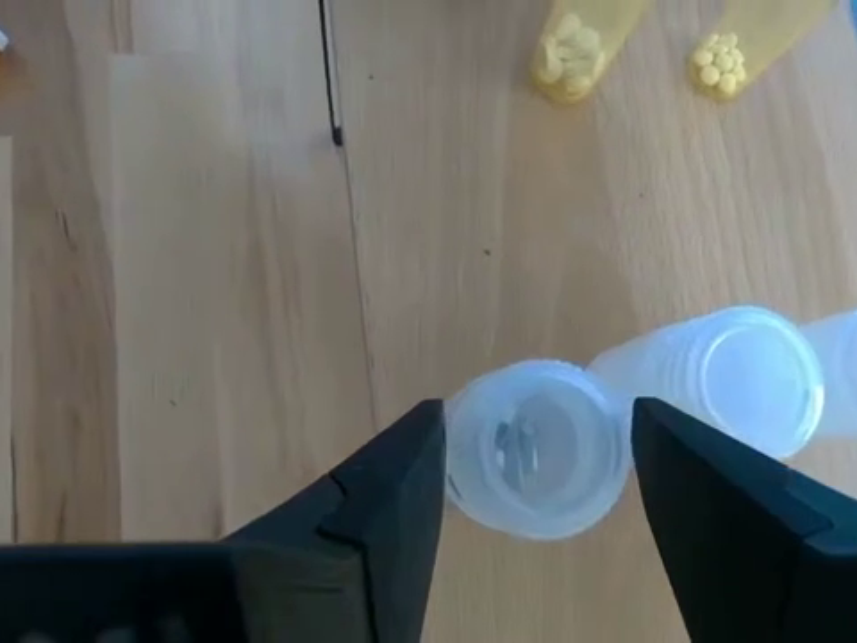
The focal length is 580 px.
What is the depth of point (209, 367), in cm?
28.6
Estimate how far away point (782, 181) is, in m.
0.201
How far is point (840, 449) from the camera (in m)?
0.186
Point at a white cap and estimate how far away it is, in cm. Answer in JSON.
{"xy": [540, 456], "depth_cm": 11.0}
